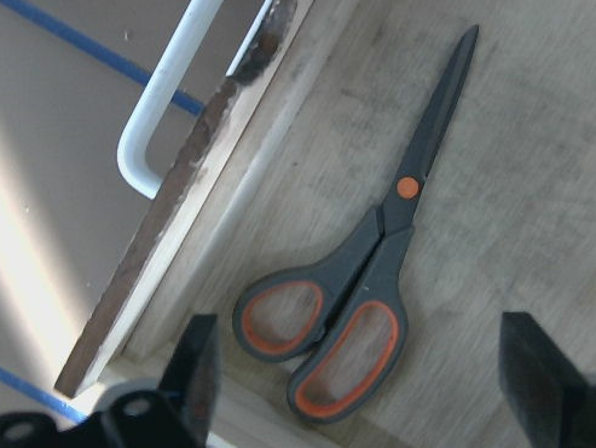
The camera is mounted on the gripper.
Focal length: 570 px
If we only count the gripper's forward direction, how far is the handle located at column 339, row 378 from the fingertips? No need to be exact.
10 cm.
the move, not forward, that aims the claw at the handle located at column 339, row 378? No need to be exact.
Left by 0 cm, down by 7 cm.
